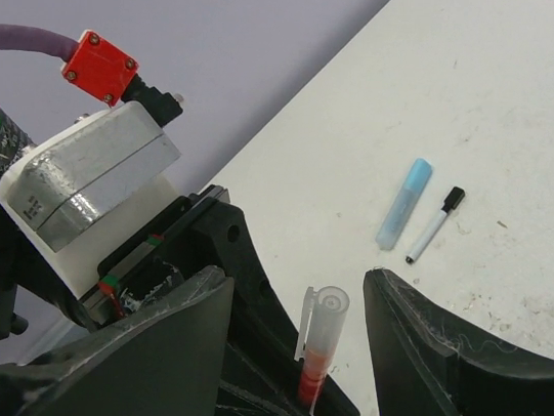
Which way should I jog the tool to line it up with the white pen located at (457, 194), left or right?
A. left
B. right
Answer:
B.
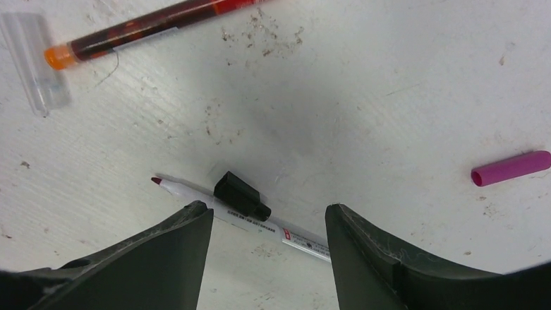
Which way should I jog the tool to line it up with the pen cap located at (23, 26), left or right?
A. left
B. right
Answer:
A.
